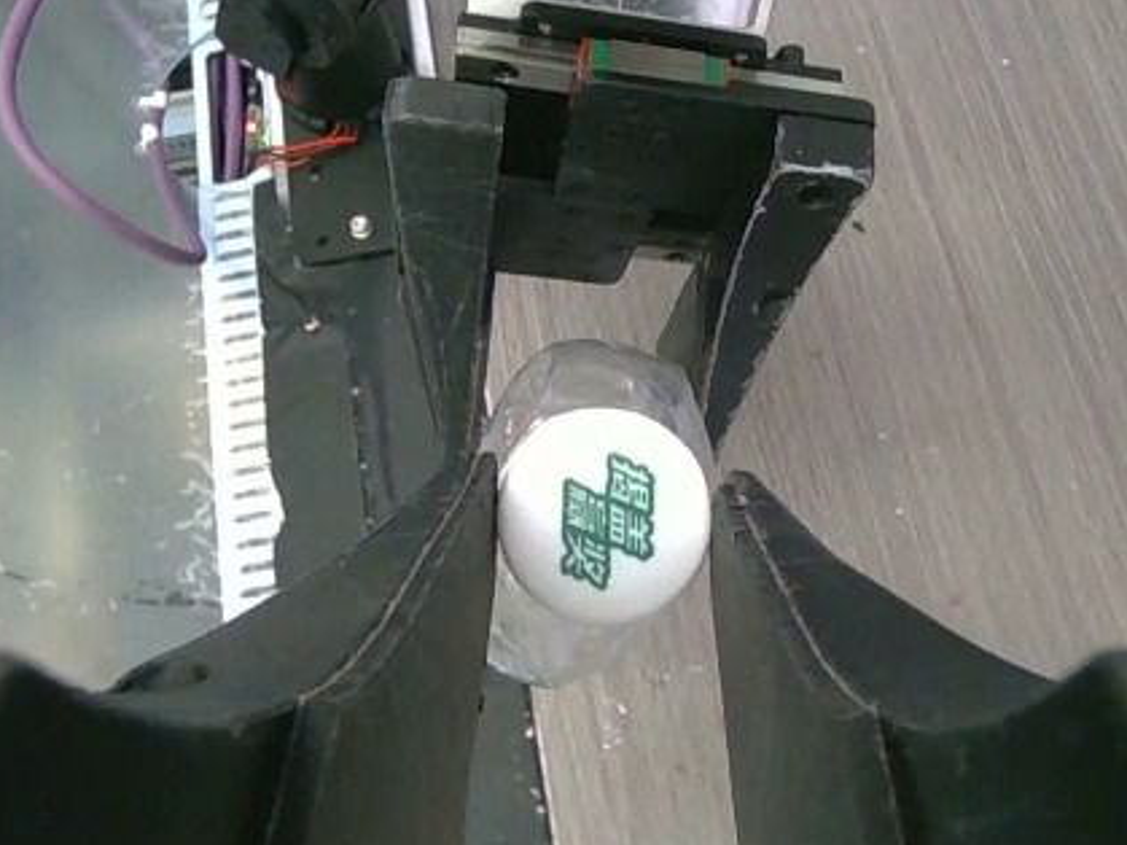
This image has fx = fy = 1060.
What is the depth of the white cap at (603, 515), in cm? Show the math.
Physical size ≈ 2.7 cm
Opposite edges: (603, 410), (603, 622)
Size in the image = 622 - 410 = 212 px
Distance from the camera = focal length × physical size / size in the image = 1060 × 2.7 / 212 = 13.5 cm
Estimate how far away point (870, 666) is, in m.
0.078
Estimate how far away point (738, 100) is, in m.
0.205
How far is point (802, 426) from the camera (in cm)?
47.7
